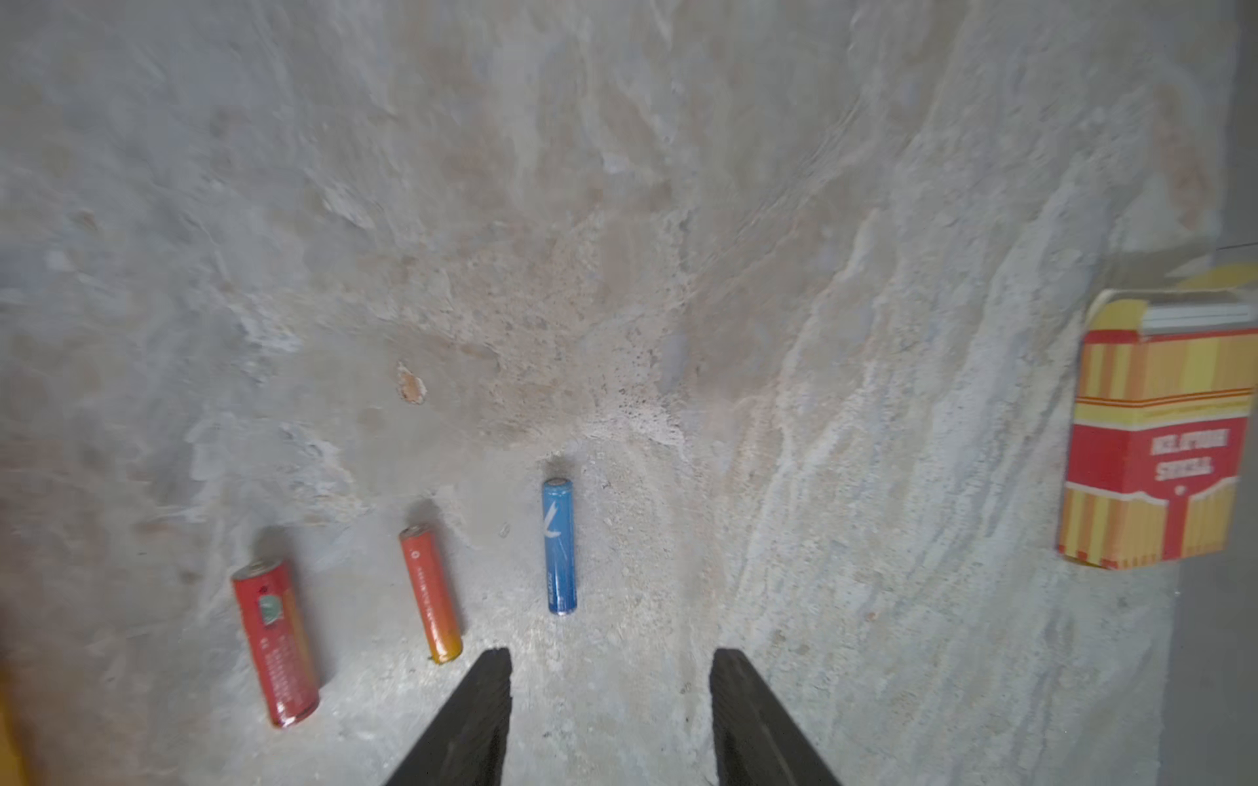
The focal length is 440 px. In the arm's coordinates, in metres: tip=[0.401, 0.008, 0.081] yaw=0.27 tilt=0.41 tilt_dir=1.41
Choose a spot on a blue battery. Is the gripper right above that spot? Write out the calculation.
Blue battery: pixel (557, 489)
Going straight down, the gripper lands at: (579, 546)
Gap right in the image ≈ -0.008 m
Gap up in the image ≈ 0.022 m
Image right, in the arm's axes = (cos(yaw), sin(yaw)) = (cos(0.27), sin(0.27)) = (0.964, 0.267)
Image up, in the arm's axes = (-sin(yaw), cos(yaw)) = (-0.267, 0.964)
Move = gap right × image right + gap up × image up = -0.008 × (0.964, 0.267) + 0.022 × (-0.267, 0.964) = (-0.014, 0.019) m
Target = tip + move = (0.401, 0.008) + (-0.014, 0.019) = (0.387, 0.027) m
Length of the move = √((-0.014)² + 0.019²) = 0.024 m
Lined up (within 0.02 m)? 0.024 ≥ 0.02, so no
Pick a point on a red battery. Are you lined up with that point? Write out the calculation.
Red battery: pixel (264, 582)
Going straight down, the gripper lands at: (579, 546)
Gap right in the image ≈ -0.096 m
Gap up in the image ≈ 0.001 m
Image right, in the arm's axes = (cos(yaw), sin(yaw)) = (cos(0.27), sin(0.27)) = (0.964, 0.267)
Image up, in the arm's axes = (-sin(yaw), cos(yaw)) = (-0.267, 0.964)
Move = gap right × image right + gap up × image up = -0.096 × (0.964, 0.267) + 0.001 × (-0.267, 0.964) = (-0.093, -0.025) m
Target = tip + move = (0.401, 0.008) + (-0.093, -0.025) = (0.308, -0.017) m
Length of the move = √((-0.093)² + (-0.025)²) = 0.096 m
Lined up (within 0.02 m)? 0.096 ≥ 0.02, so no
